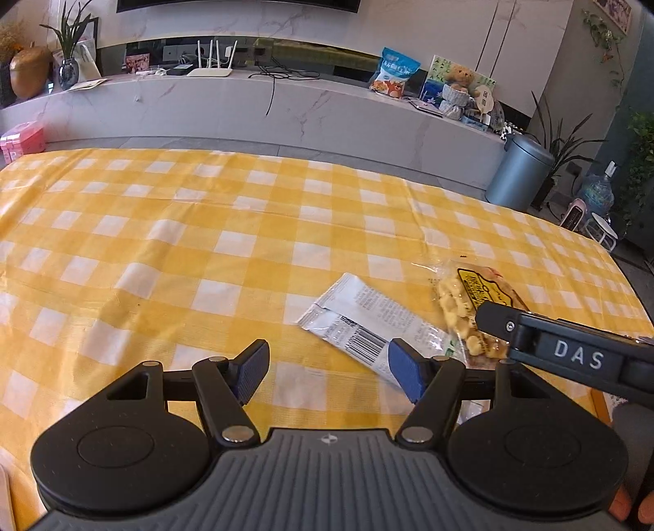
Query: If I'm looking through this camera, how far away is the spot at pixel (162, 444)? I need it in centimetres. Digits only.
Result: 5.1
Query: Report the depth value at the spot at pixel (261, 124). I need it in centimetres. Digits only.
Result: 119.2
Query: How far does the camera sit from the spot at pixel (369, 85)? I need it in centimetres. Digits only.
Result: 128.3
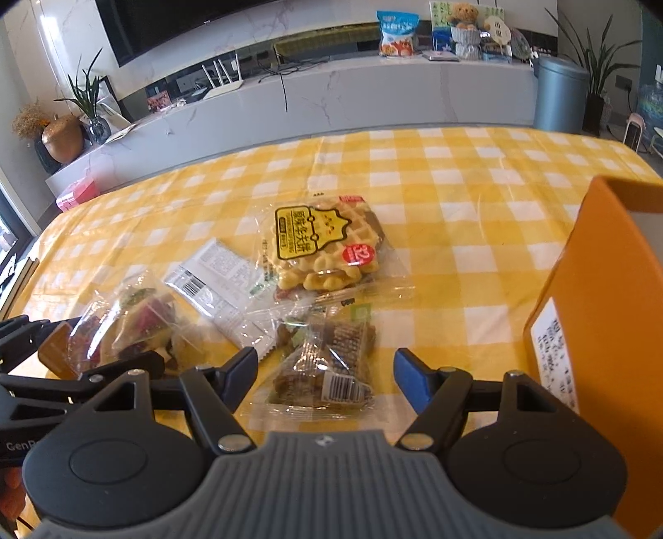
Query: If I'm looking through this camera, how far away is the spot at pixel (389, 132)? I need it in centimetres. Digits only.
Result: 35.6
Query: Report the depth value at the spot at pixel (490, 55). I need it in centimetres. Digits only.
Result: 98.5
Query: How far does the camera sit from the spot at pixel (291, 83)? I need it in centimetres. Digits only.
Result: 113.2
